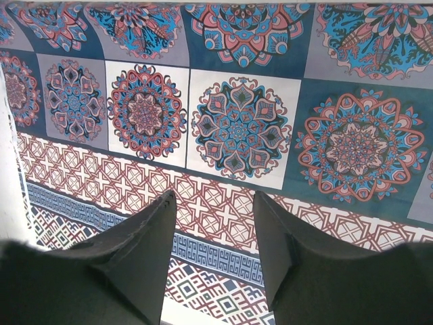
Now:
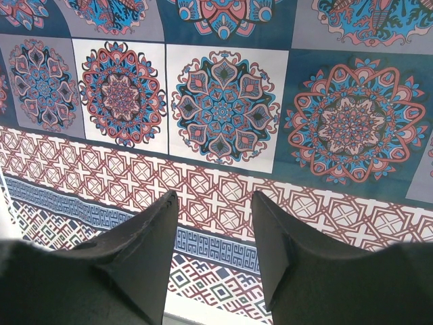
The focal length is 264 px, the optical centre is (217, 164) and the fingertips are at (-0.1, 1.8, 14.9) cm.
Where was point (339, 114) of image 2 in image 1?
[346, 138]
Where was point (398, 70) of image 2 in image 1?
[399, 101]
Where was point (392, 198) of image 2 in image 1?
[395, 217]
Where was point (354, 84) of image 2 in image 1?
[360, 111]
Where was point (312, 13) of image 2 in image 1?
[323, 49]
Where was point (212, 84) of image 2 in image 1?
[230, 106]
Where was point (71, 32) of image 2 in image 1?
[105, 54]
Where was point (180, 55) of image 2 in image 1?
[202, 79]
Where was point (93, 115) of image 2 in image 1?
[117, 129]
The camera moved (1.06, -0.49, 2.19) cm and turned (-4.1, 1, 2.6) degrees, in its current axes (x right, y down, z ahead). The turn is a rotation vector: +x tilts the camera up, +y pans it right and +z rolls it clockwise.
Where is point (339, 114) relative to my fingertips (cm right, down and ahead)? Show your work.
In image 1: (346, 138)
Lens distortion: small
With the camera's turn undone = (346, 138) rotated by (4.1, -1, -2.6) degrees = (340, 113)
Disparity in x = 340 − 339 = 1 px, too small to triangulate
Depth ≈ 22.2 cm
Right of the camera = (x − centre x) × depth / focal length = (339 − 217) × 22.2 / 264 = 10.3 cm
Down from the camera = (y − centre y) × depth / focal length = (114 − 164) × 22.2 / 264 = -4.2 cm
Offset = (right, down, depth) − fingertips = (10.3, -4.2, 22.2) − (-0.1, 1.8, 14.9) = (10.4, -6.0, 7.3) cm
If I closed now, would that point be between the fingertips? no
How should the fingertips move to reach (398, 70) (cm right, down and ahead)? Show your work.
In image 1: (399, 101)
Lens distortion: small
With the camera's turn undone = (399, 101) rotated by (4.1, -1, -2.6) degrees = (393, 73)
Disparity in x = 393 − 398 = -5 px, too small to triangulate
Depth ≈ 19.6 cm
Right of the camera ≈ 13.6 cm
Down from the camera ≈ -7.0 cm
Offset = (right, down, depth) − fingertips = (13.6, -7.0, 19.6) − (-0.1, 1.8, 14.9) = (13.7, -8.8, 4.7) cm
If I closed now, would that point be between the fingertips? no
